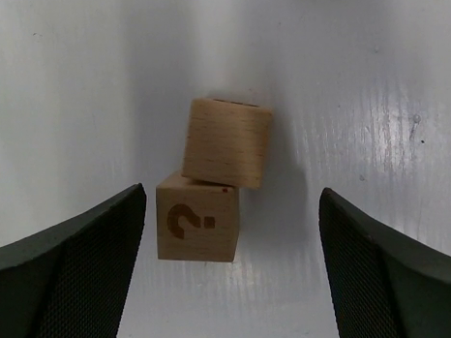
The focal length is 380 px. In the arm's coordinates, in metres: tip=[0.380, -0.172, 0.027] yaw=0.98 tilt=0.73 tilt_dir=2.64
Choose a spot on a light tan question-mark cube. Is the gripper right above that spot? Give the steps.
Light tan question-mark cube: at (195, 211)
Spot straight below the gripper: (230, 195)
Error right in the picture ~ -0.012 m
Error up in the picture ~ -0.004 m
Picture right, in the arm's axes = (cos(yaw), sin(yaw)) = (cos(0.98), sin(0.98)) = (0.557, 0.830)
Picture up, in the arm's axes = (-sin(yaw), cos(yaw)) = (-0.830, 0.557)
Move = error right * picture right + error up * picture up = -0.012 * (0.557, 0.830) + (-0.004) * (-0.830, 0.557) = (-0.003, -0.012) m
New position = tip + move = (0.380, -0.172) + (-0.003, -0.012) = (0.377, -0.184) m
Length of the move = sqrt((-0.003)**2 + (-0.012)**2) = 0.012 m
Lined up (within 0.02 m)? 0.012 < 0.02, so yes
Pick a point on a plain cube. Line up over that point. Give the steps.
Plain cube: at (225, 148)
Spot straight below the gripper: (230, 195)
Error right in the picture ~ -0.001 m
Error up in the picture ~ 0.020 m
Picture right, in the arm's axes = (cos(yaw), sin(yaw)) = (cos(0.98), sin(0.98)) = (0.557, 0.830)
Picture up, in the arm's axes = (-sin(yaw), cos(yaw)) = (-0.830, 0.557)
Move = error right * picture right + error up * picture up = -0.001 * (0.557, 0.830) + 0.020 * (-0.830, 0.557) = (-0.017, 0.010) m
New position = tip + move = (0.380, -0.172) + (-0.017, 0.010) = (0.363, -0.162) m
Length of the move = sqrt((-0.017)**2 + 0.010**2) = 0.01972 m
Lined up to begin with (within 0.02 m)? 0.01972 < 0.02, so yes
